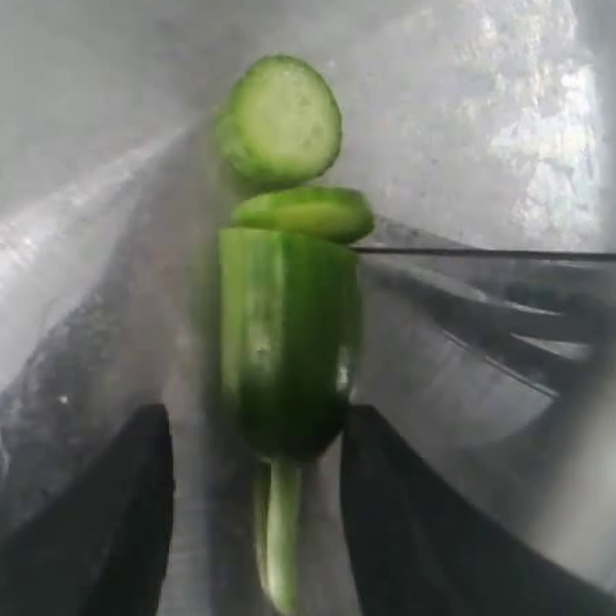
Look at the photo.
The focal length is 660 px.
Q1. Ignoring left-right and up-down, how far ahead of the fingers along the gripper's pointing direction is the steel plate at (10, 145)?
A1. Roughly 2.6 cm.

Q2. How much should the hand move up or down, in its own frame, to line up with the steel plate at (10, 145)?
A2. Roughly 5.1 cm up.

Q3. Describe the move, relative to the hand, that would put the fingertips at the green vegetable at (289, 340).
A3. 0.5 cm to the right, 2.5 cm up and 0.4 cm back, relative to the hand.

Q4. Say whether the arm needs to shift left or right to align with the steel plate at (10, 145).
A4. Left, no doubt.

